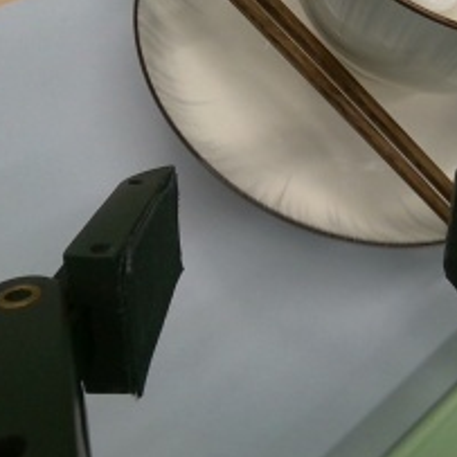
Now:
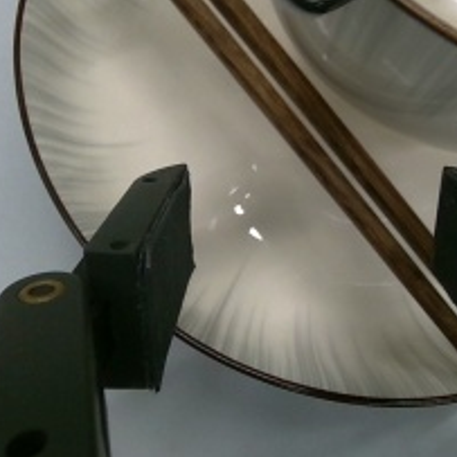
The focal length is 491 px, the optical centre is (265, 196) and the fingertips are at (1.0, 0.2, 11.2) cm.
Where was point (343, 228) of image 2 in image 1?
[353, 144]
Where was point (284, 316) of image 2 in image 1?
[320, 206]
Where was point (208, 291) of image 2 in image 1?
[270, 189]
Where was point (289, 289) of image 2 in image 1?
[321, 190]
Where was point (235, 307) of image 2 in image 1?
[288, 202]
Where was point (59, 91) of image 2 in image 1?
[161, 67]
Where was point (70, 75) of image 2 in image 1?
[164, 57]
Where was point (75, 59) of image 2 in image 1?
[164, 46]
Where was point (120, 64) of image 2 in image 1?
[192, 49]
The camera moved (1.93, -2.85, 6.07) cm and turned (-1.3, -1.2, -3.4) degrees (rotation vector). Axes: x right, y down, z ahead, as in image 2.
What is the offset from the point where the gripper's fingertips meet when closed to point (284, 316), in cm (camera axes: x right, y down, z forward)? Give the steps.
In image 1: (320, 206)
Lens distortion: small
Corrected for the turn = (320, 206) rotated by (1.3, 1.2, 3.4) degrees = (330, 198)
Parallax in y = 198 - 316 = -118 px
Pixels from centre = 198 - 196 = 2 px
Depth = (focal length * move down - pixels from centre * move ahead) / parallax = (491 * (-2.85) - 2 * 6.07) / (-118) = (-1399.35 - 12.14) / (-118) = -1411.49 / (-118) = 12.0 cm
Right of the camera = (x - centre x) * depth / focal length = (284 - 265) * 12.0 / 491 = 0.5 cm
Down from the camera = (y - centre y) * depth / focal length = (316 - 196) * 12.0 / 491 = 2.9 cm
From the fingertips = (right, down, depth) - fingertips = (0.5, 2.9, 12.0) - (1.0, 0.2, 11.2) = (-0.5, 2.7, 0.8) cm
Is that point where the fingertips would close? no
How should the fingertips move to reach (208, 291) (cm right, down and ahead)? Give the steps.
In image 1: (270, 189)
Lens distortion: small
Corrected for the turn = (270, 189) rotated by (1.3, 1.2, 3.4) degrees = (281, 178)
Parallax in y = 178 - 291 = -113 px
Pixels from centre = 178 - 196 = -18 px
Depth = (focal length * move down - pixels from centre * move ahead) / parallax = (491 * (-2.85) - (-18) * 6.07) / (-113) = (-1399.35 - (-109.26)) / (-113) = -1290.09 / (-113) = 11.4 cm
Right of the camera = (x - centre x) * depth / focal length = (208 - 265) * 11.4 / 491 = -1.3 cm
Down from the camera = (y - centre y) * depth / focal length = (291 - 196) * 11.4 / 491 = 2.2 cm
From the fingertips = (right, down, depth) - fingertips = (-1.3, 2.2, 11.4) - (1.0, 0.2, 11.2) = (-2.3, 2.0, 0.2) cm
Is that point where the fingertips would close? no
